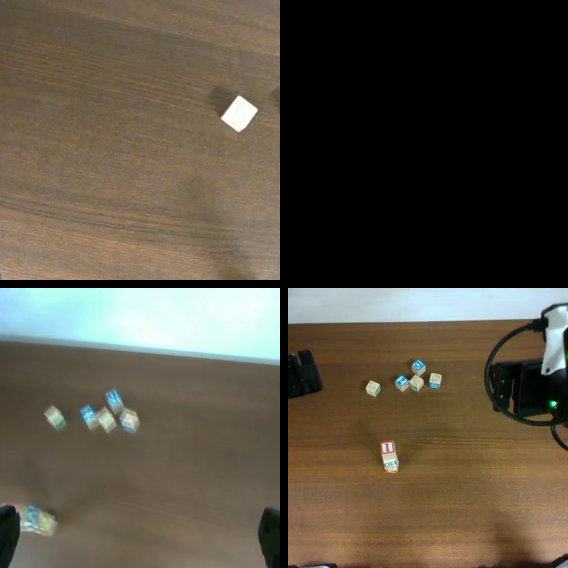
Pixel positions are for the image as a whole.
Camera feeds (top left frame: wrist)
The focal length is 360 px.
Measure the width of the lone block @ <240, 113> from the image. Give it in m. 0.033 m
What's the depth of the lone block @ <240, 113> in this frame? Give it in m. 0.444 m
